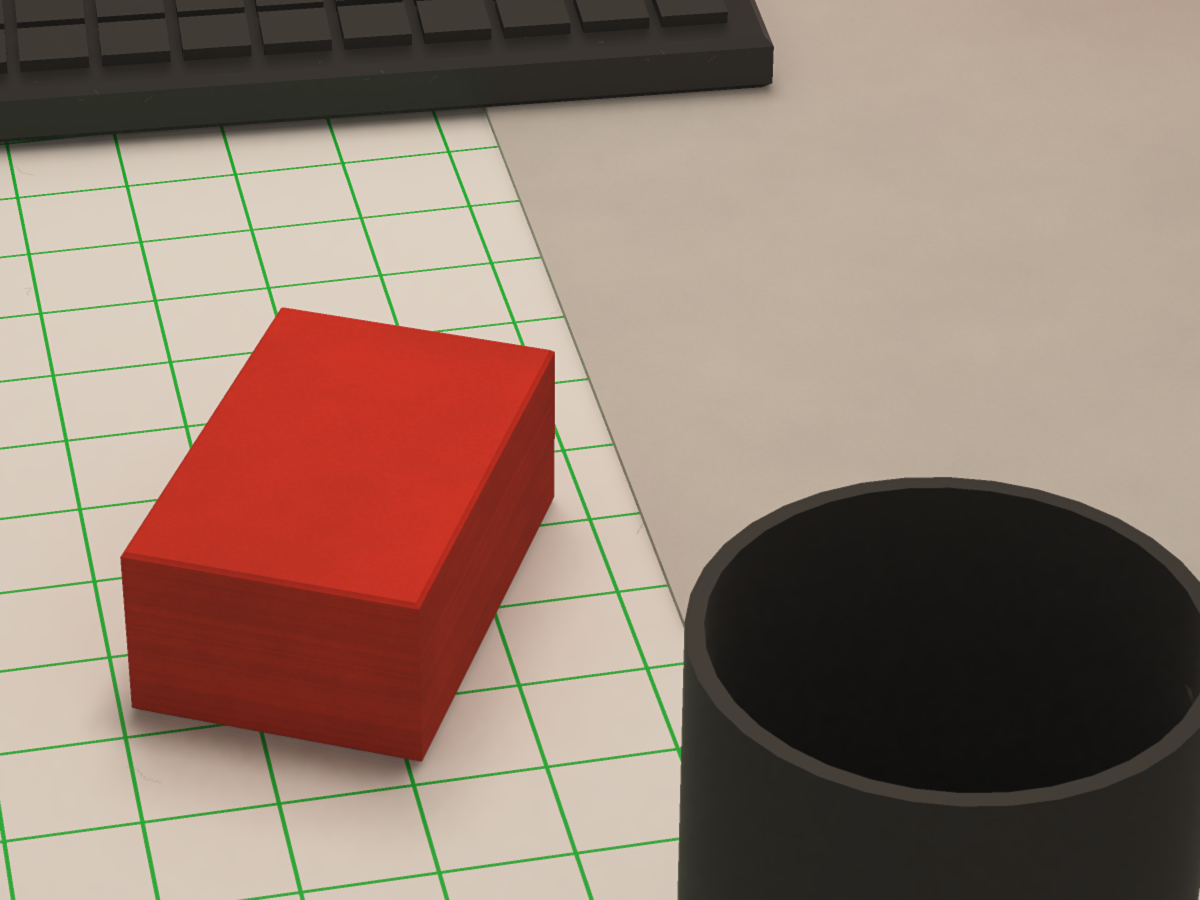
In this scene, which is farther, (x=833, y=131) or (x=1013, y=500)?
(x=833, y=131)

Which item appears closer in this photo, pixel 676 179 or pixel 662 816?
pixel 662 816

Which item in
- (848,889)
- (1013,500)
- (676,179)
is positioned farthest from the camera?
(676,179)

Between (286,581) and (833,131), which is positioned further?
(833,131)

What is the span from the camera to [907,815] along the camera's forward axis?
56.4cm

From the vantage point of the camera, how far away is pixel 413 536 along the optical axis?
71.9 cm

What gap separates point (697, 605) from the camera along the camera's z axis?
601 millimetres

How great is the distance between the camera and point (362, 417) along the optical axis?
2.466 ft

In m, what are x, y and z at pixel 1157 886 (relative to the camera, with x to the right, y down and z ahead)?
(0.084, 0.066, 0.587)

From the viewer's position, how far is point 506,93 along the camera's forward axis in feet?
3.016

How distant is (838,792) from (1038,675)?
0.284 ft

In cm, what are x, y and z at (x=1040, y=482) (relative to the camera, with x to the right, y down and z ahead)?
(9.0, 0.7, 79.7)

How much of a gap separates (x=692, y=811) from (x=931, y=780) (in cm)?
7.4

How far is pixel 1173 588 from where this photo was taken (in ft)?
2.000

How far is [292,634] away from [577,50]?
0.246 m

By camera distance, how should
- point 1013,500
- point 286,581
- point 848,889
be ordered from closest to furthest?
point 848,889, point 1013,500, point 286,581

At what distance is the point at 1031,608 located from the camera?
25.08 inches

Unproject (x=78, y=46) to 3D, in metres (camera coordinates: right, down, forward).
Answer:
(-0.122, -0.095, 0.910)

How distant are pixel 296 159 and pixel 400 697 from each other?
22.4cm

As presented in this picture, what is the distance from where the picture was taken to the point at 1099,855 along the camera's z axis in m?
0.573

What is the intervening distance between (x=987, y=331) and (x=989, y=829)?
0.958ft

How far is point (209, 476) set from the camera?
735 mm
